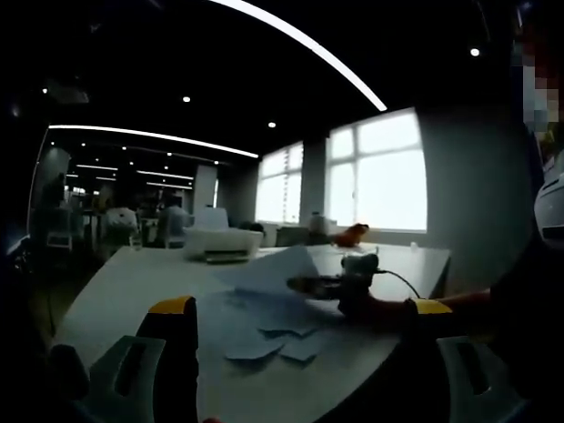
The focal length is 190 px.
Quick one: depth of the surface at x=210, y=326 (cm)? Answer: about 31.0 centimetres
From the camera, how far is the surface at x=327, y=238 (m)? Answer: about 2.598 metres
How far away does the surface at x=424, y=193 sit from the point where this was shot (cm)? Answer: about 187.6 centimetres
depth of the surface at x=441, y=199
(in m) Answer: about 1.668 metres
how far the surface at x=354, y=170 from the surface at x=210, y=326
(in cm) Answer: about 291.7 centimetres
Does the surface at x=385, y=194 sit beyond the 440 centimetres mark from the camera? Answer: no
